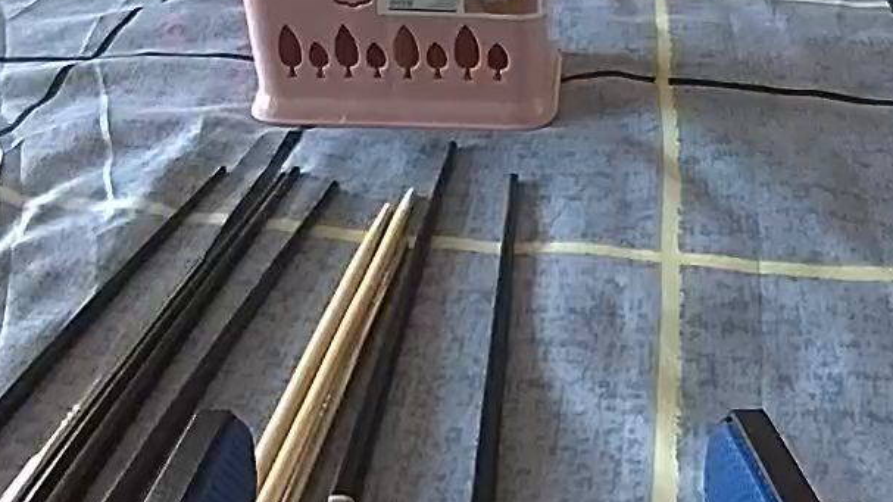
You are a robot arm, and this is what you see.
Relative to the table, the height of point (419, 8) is 0.052 m.
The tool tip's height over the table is 0.092 m.
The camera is 0.192 m above the table.
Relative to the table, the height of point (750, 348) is 0.000 m.
